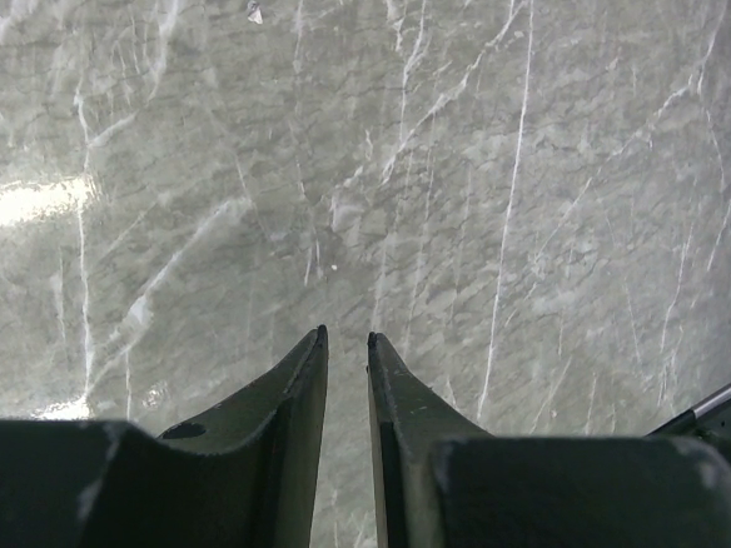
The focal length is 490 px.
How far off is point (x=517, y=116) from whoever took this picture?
about 38.0 cm
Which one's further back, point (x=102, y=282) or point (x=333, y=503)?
point (x=333, y=503)
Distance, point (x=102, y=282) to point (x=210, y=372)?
about 8.1 cm
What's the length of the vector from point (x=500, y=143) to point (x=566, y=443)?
about 37.1 cm
